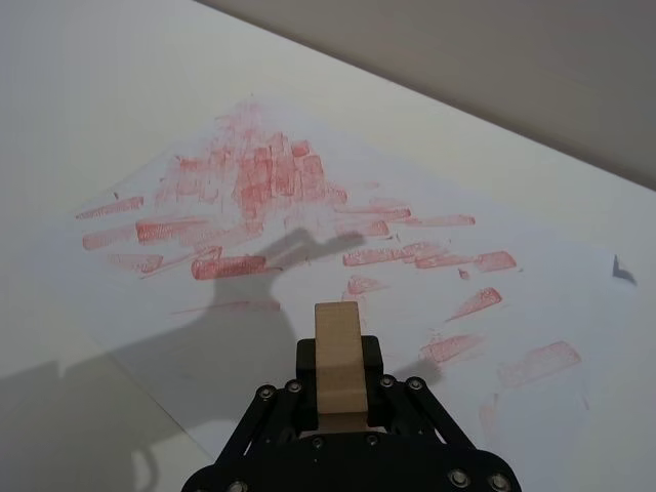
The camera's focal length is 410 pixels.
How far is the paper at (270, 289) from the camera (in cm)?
22.8
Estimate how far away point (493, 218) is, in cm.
25.1
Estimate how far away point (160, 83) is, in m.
0.347
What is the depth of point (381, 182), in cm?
27.0
